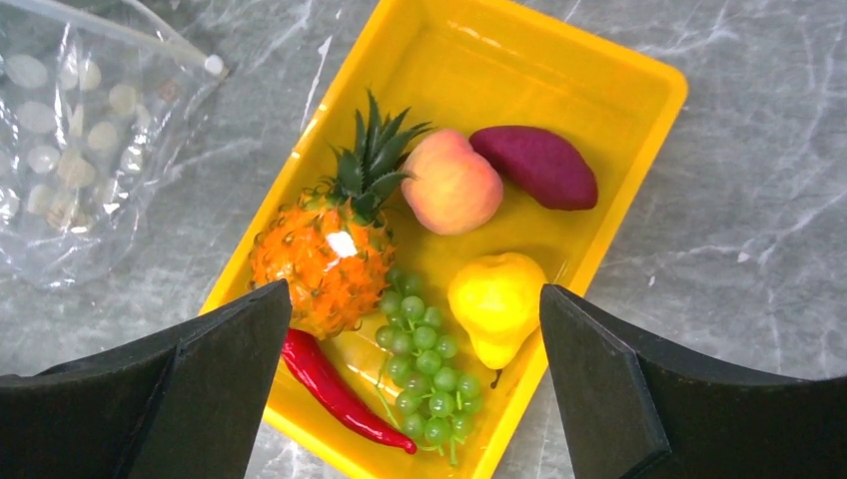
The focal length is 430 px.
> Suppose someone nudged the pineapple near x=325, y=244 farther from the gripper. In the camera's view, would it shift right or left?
left
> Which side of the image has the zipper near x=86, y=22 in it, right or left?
left
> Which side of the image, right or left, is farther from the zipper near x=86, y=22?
right
